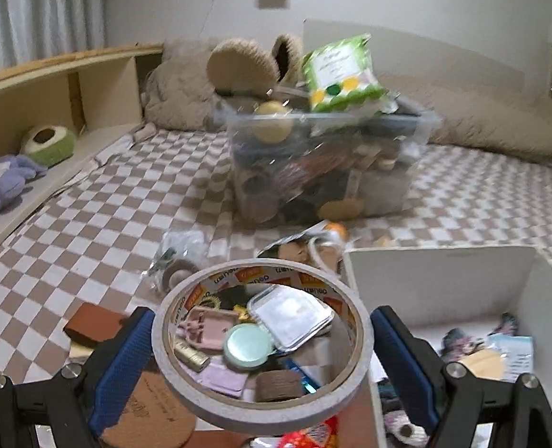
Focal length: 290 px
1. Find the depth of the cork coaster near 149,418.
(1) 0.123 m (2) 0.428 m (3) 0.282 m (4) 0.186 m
4
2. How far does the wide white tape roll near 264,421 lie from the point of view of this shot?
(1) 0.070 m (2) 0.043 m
1
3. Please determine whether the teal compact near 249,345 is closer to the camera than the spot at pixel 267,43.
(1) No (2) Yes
2
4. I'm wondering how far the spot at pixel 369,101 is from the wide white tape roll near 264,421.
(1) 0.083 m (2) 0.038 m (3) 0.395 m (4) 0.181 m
3
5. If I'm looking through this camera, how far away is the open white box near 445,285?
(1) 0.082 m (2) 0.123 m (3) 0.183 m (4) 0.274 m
4
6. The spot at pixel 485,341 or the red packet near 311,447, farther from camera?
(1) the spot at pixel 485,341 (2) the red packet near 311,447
1
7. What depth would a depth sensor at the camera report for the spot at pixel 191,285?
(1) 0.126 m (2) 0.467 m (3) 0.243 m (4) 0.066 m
1
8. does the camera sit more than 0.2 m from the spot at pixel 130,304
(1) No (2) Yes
2
